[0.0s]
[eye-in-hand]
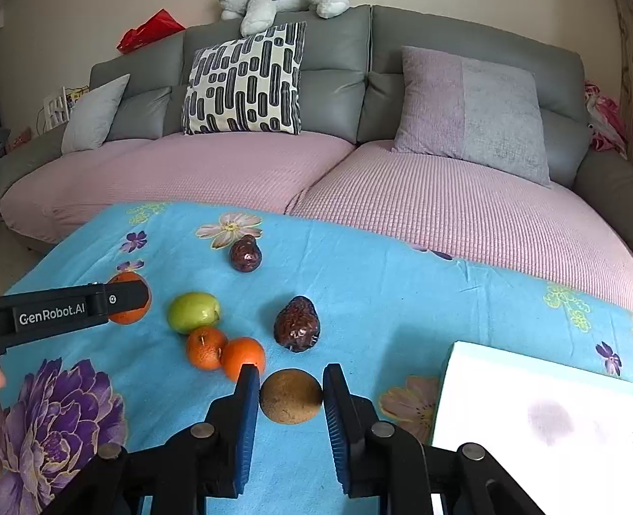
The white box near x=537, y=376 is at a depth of 18.9 centimetres.
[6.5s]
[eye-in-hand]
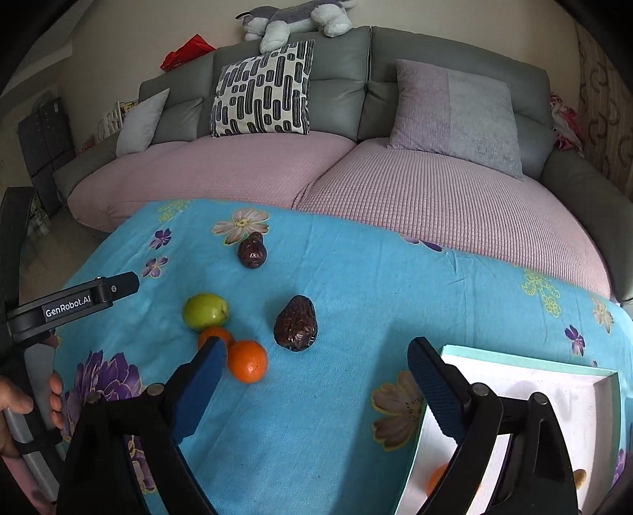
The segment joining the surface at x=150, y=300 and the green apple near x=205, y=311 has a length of 10.6 centimetres.
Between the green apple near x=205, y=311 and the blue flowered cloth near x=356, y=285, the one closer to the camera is the green apple.
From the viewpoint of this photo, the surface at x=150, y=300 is 24.7 centimetres away.
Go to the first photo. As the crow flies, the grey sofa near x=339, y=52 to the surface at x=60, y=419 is 112.4 centimetres.
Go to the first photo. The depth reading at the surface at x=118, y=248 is 35.1 centimetres.
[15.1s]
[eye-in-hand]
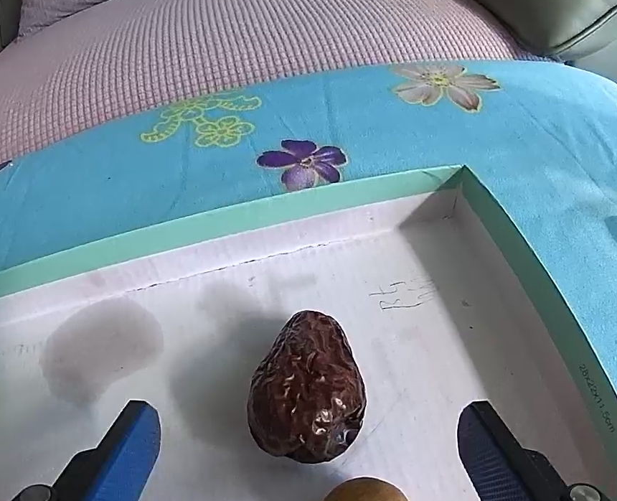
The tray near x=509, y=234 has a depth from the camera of 16.7 centimetres.
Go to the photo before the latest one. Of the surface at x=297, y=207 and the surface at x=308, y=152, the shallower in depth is the surface at x=297, y=207.
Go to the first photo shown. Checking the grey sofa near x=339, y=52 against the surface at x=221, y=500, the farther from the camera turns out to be the grey sofa near x=339, y=52.
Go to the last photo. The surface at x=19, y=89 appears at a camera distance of 37.7 centimetres.
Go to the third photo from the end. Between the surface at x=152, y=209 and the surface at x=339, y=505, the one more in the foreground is the surface at x=339, y=505.
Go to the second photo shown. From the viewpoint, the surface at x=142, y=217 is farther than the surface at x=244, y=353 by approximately 20.0 centimetres.
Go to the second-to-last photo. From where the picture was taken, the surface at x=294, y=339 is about 18.8 centimetres away.
